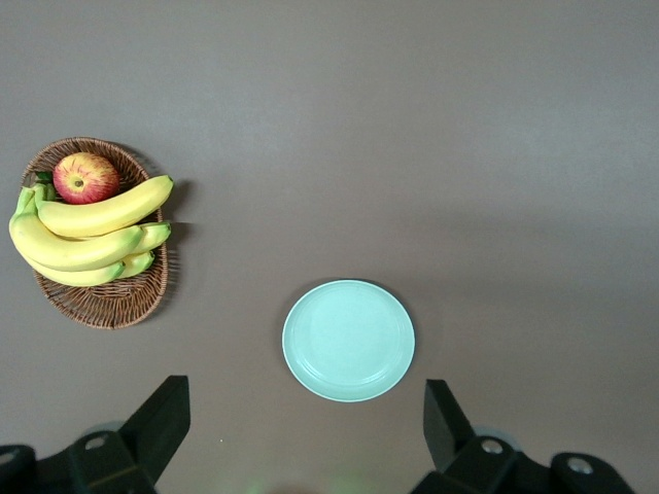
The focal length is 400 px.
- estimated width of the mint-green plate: 202 mm.
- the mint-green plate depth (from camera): 621 mm.
